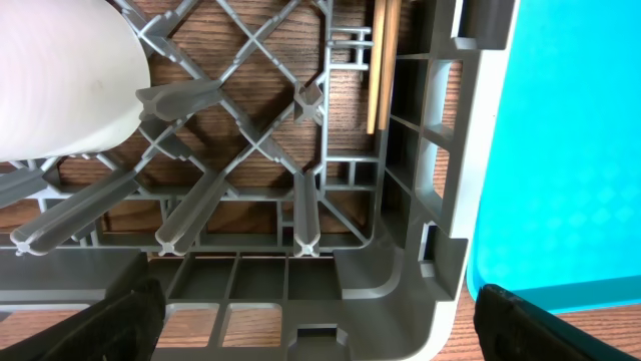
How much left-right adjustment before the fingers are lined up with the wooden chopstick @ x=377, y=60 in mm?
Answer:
Right: 29 mm.
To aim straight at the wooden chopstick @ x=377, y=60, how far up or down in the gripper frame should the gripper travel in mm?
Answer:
Up: 54 mm.
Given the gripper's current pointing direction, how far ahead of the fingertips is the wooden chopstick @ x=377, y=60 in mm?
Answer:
108 mm.
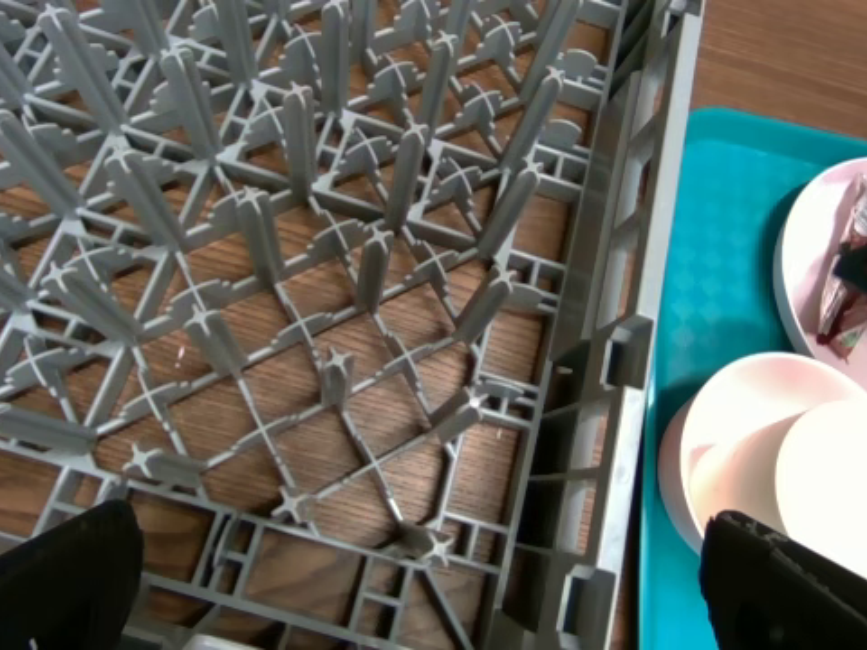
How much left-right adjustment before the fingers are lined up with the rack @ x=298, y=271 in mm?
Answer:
Left: 66 mm.
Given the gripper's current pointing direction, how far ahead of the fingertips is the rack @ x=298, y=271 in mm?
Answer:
222 mm.
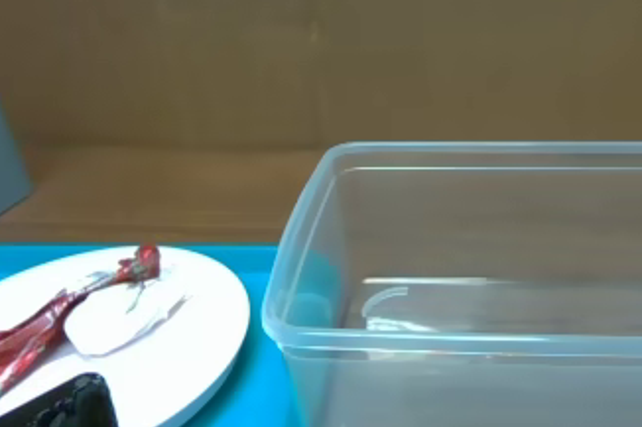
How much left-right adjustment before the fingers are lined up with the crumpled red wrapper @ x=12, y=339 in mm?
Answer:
Left: 224 mm.
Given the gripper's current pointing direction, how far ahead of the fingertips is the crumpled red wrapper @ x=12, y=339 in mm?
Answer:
206 mm.
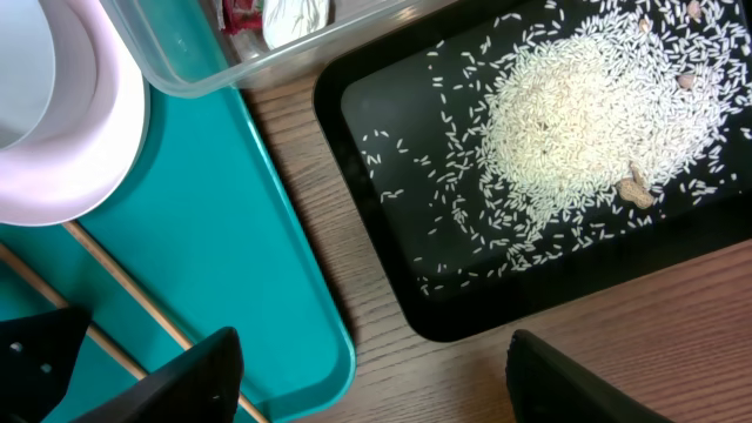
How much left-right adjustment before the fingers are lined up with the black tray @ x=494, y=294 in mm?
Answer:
Right: 85 mm.
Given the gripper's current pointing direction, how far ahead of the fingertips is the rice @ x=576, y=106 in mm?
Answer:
177 mm.
